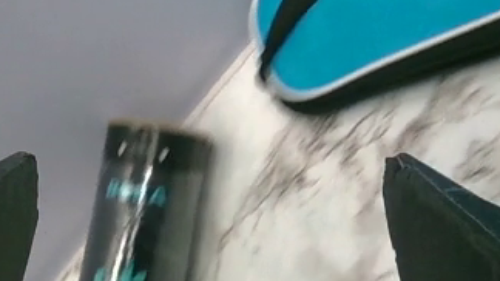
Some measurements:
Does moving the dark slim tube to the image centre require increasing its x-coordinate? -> yes
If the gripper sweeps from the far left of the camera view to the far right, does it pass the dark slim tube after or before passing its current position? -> before
